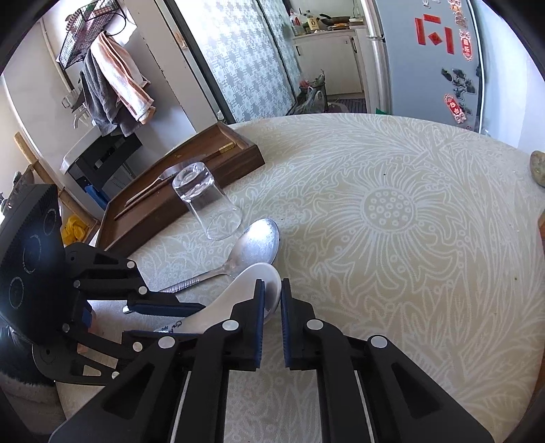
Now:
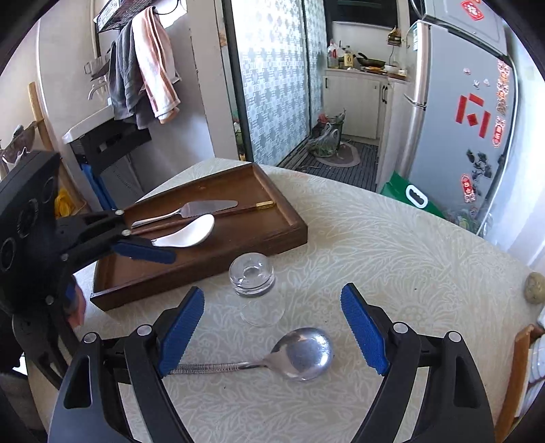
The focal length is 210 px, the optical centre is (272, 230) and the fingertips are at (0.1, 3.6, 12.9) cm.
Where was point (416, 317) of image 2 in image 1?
[389, 199]
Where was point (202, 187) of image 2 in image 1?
[178, 155]
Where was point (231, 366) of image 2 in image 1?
[193, 280]
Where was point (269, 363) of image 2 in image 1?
[227, 270]
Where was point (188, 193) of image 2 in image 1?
[167, 163]
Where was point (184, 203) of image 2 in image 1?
[163, 171]
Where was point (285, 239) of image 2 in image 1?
[239, 162]
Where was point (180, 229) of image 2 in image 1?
[161, 190]
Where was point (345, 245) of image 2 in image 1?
[302, 155]
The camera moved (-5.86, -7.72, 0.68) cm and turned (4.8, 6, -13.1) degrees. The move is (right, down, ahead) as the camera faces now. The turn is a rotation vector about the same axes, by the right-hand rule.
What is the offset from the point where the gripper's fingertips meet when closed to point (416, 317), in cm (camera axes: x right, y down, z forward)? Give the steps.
Match in image 1: (389, 199)
Lens distortion: too large to triangulate
Estimated depth ≈ 15.8 cm
Right of the camera ≈ 14.3 cm
Down from the camera ≈ 8.6 cm
From the fingertips = (right, down, depth) - fingertips = (14.3, 8.6, 15.8) - (0.1, 3.6, 12.9) = (14.2, 5.0, 2.9) cm
Is that point where the fingertips would close? no
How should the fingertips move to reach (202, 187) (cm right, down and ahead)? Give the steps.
Match in image 1: (178, 155)
Lens distortion: too large to triangulate
Estimated depth ≈ 32.3 cm
Right of the camera ≈ -11.4 cm
Down from the camera ≈ -7.0 cm
From the fingertips = (right, down, depth) - fingertips = (-11.4, -7.0, 32.3) - (0.1, 3.6, 12.9) = (-11.5, -10.6, 19.4) cm
Is that point where the fingertips would close? no
